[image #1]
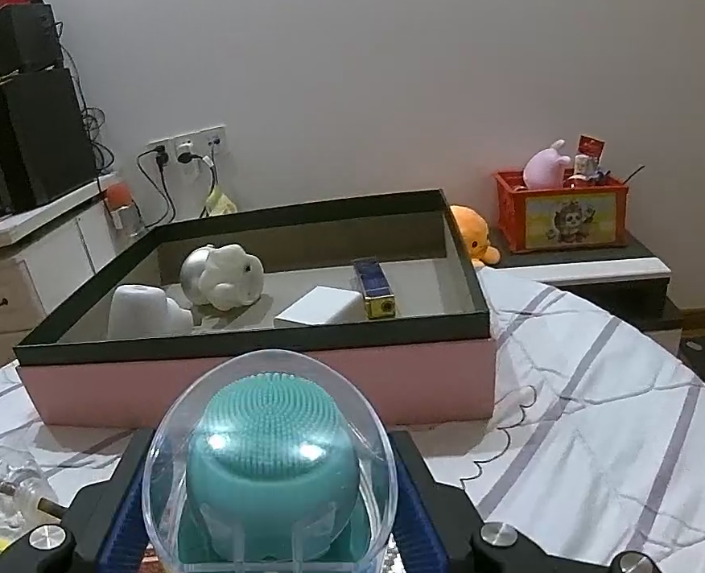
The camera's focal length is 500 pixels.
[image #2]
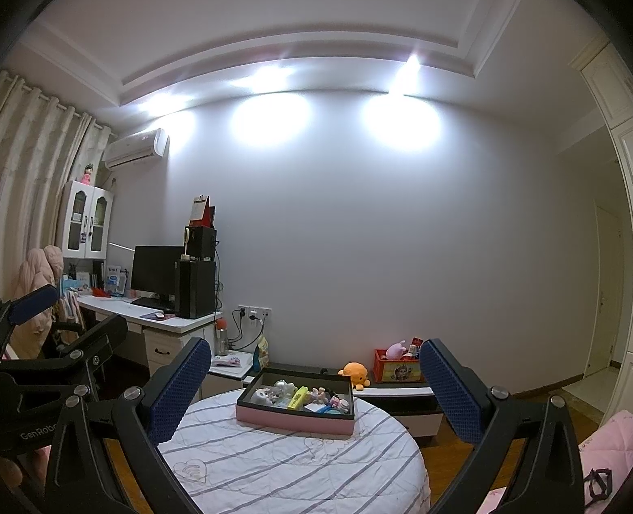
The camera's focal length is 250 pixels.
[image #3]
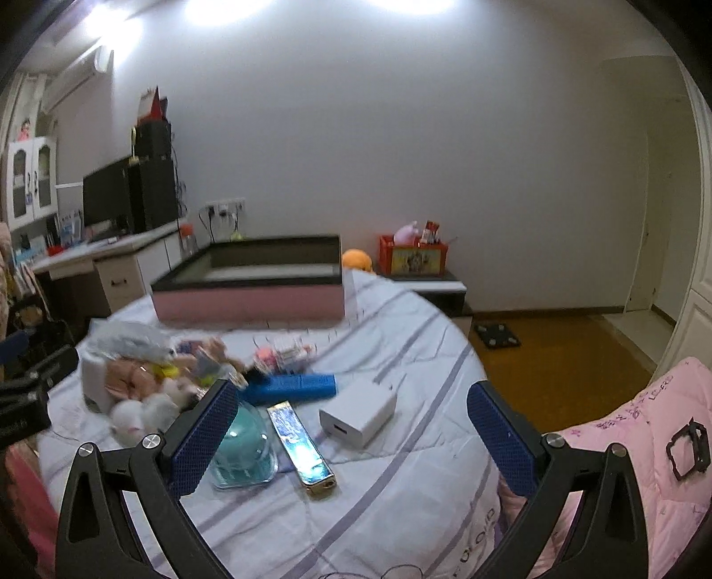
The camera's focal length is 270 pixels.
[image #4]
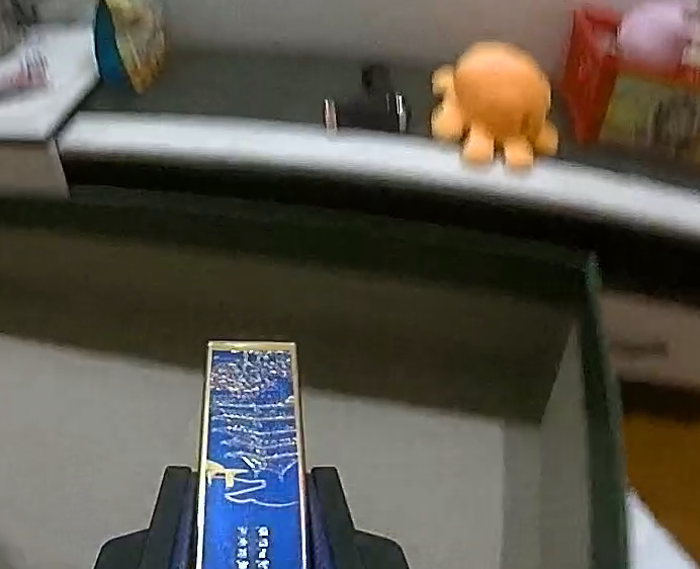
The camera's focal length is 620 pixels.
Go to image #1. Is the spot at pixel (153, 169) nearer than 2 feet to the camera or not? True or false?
false

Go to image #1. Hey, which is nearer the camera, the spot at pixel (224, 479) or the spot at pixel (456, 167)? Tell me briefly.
Looks like the spot at pixel (224, 479).

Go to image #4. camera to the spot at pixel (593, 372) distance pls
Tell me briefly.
0.5 feet, roughly.

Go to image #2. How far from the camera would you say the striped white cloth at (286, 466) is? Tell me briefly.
1.1 feet or so.

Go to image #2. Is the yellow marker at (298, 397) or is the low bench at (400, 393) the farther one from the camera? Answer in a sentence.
The low bench is deeper.

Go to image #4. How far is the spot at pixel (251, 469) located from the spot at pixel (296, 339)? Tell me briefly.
About 0.3 feet, straight-line.

